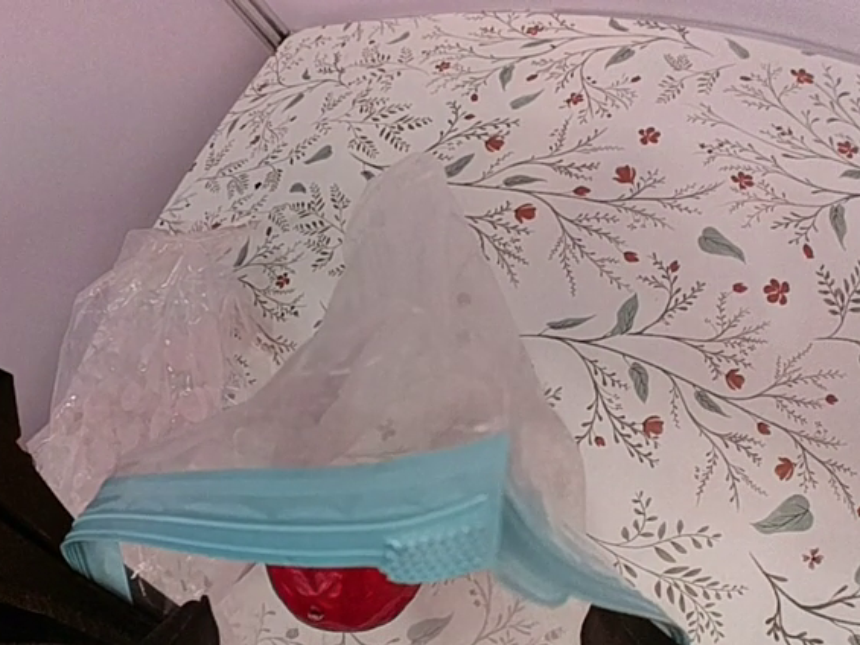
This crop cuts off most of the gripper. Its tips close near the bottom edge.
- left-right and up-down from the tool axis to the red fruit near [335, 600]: Left by 2 cm and down by 9 cm.
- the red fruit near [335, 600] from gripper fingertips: 12 cm.
